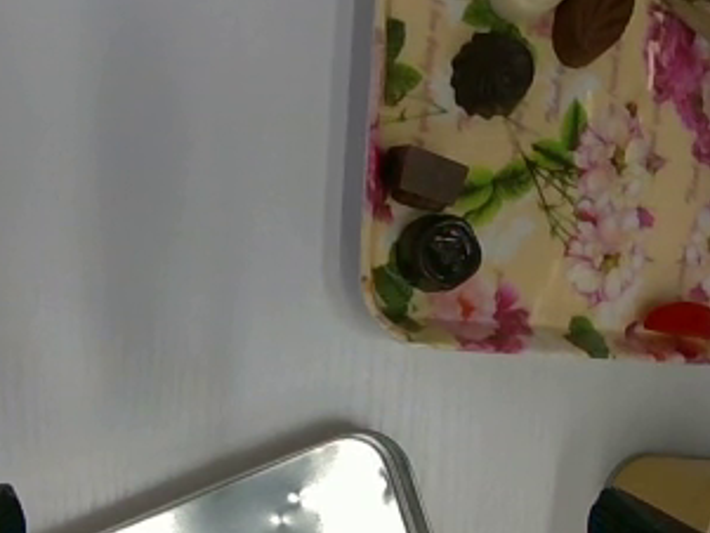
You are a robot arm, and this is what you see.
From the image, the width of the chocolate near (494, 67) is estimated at 3.0 cm.
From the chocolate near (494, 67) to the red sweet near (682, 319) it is 12.4 cm.
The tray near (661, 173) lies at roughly 35.6 cm from the camera.
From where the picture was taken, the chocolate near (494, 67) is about 32.1 cm away.
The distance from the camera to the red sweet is 36.1 cm.
